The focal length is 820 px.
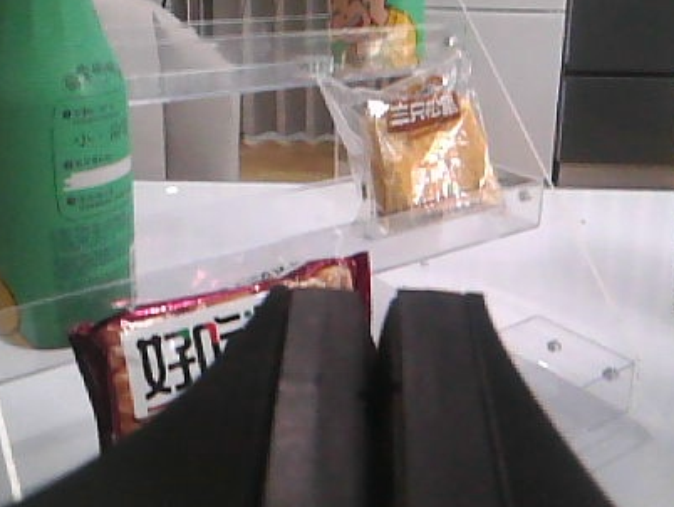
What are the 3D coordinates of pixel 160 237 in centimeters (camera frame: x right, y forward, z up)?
(-16.8, 79.6, 1.6)

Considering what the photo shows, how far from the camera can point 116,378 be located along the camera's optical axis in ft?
1.12

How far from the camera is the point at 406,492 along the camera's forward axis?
0.252 ft

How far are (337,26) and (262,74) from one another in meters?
0.09

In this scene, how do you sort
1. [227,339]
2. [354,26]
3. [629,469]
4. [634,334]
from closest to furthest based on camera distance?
[227,339]
[629,469]
[354,26]
[634,334]

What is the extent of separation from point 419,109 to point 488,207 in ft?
0.26

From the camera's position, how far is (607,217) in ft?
2.78

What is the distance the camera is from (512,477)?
0.08 m

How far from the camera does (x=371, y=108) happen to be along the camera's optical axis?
0.48 meters

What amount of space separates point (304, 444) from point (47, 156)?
29.3 centimetres

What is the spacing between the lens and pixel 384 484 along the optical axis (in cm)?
8.1

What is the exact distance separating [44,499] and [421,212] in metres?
0.43

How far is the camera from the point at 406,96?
0.49m

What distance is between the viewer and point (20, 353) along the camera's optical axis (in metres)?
0.36

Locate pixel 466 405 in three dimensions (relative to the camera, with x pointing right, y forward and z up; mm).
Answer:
(14, 89, -16)

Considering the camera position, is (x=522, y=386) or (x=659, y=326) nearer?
(x=522, y=386)

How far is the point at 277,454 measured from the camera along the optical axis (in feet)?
0.27

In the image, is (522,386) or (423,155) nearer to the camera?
(522,386)

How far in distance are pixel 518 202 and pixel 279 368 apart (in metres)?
0.46

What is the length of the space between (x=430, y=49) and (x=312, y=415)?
0.48m

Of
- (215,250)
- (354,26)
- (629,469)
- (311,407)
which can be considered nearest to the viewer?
(311,407)

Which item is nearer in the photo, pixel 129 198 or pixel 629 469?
pixel 129 198

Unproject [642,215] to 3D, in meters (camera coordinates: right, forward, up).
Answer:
(0.321, 0.853, 0.039)
